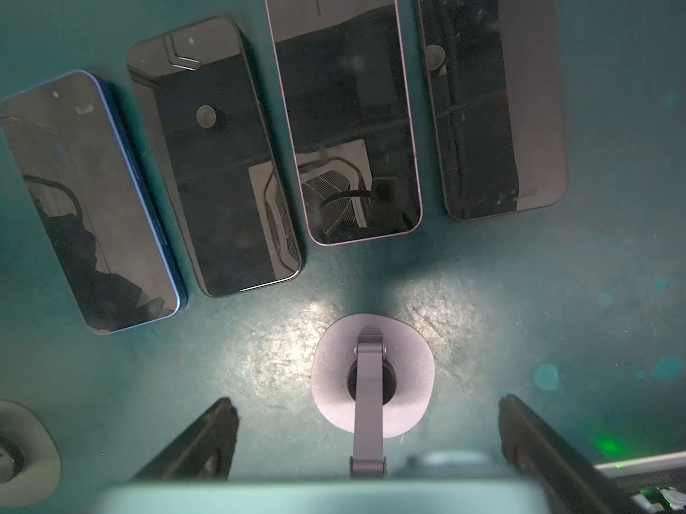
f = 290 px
**Okay, point x=335, y=413 versus point x=448, y=260: which one's closer to the camera? Tell me briefly.**
Looks like point x=448, y=260.

**Say the depth of point x=209, y=87. Use centimetres. Tell me briefly.**
About 17.7 cm from the camera.

**Distance of point x=615, y=267 from the lens? Use centimetres. Tell me briefly.**
16.3 cm or so.

**Is point x=677, y=31 or point x=67, y=364 the nearer one? Tell me briefly.**
Point x=677, y=31 is closest.

**How far does the camera sit from point x=330, y=320? Use centimetres. Tell me briefly.**
19.4 cm from the camera.

**dist point x=448, y=260 to point x=335, y=413? Use centimetres. Tell me briefly.**
It comes to 12.5 cm.

